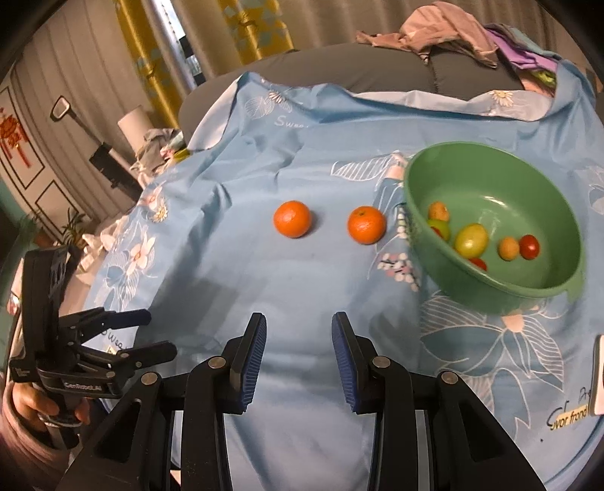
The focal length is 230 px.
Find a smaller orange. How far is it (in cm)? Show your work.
Pixel: (365, 222)
Edge pixels: (353, 211), (380, 238)
Size in the image = √((380 - 353)² + (238 - 211)²) = 38 px
True size ≈ 4.1 cm
Depth = focal length · true size / size in the image = 230 · 4.1 / 38 = 24.8 cm
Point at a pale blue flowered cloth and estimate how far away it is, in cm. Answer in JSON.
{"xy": [200, 254], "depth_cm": 31.1}
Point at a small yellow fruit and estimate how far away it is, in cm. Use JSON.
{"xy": [437, 212], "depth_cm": 22.5}
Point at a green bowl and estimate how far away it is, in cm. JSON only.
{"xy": [483, 184], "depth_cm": 21.9}
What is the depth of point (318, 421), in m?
0.151
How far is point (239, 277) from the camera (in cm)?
27.2
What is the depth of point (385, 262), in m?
0.202
